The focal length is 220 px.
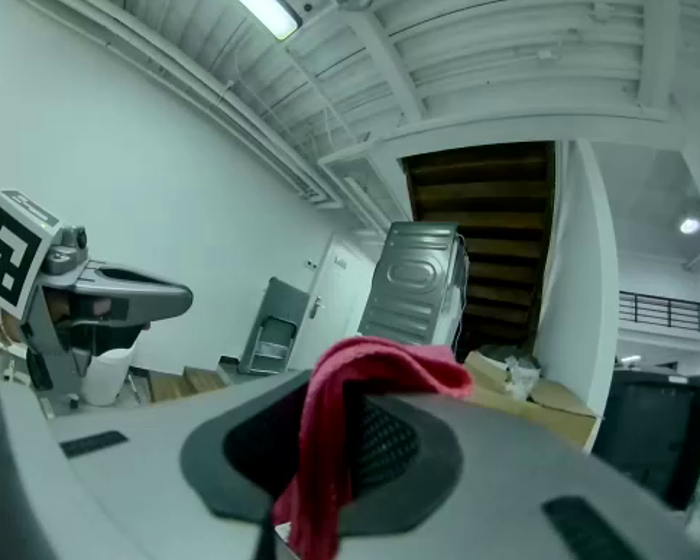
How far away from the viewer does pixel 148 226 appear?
1.418 meters

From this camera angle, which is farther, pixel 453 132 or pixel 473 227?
pixel 473 227

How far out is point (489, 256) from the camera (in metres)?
2.062

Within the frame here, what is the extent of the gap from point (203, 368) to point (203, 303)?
0.713 m

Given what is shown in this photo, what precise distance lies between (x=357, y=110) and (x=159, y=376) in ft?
9.965

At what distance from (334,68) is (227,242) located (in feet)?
6.163

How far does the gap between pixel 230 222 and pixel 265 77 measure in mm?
1445

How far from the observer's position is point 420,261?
1354 mm

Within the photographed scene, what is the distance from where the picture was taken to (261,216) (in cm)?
228.9

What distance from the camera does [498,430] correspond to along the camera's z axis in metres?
0.051

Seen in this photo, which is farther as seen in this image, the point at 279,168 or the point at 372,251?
the point at 372,251

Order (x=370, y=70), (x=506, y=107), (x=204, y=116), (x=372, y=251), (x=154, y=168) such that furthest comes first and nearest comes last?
(x=372, y=251), (x=204, y=116), (x=154, y=168), (x=370, y=70), (x=506, y=107)

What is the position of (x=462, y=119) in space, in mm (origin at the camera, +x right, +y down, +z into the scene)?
(795, -1088, 1212)

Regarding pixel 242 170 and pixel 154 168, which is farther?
pixel 242 170

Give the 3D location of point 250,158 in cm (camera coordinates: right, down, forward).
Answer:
(-108.6, -134.8, 206.7)

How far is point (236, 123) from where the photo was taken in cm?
170.0

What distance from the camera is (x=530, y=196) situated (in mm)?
1446

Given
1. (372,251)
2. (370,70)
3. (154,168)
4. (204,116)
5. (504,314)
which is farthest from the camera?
(372,251)

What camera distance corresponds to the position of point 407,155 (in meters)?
1.688

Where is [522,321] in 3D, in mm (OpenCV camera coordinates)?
(1957, 491, 2144)

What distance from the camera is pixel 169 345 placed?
1.671 m

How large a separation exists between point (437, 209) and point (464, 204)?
285 mm

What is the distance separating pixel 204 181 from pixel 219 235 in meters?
0.558
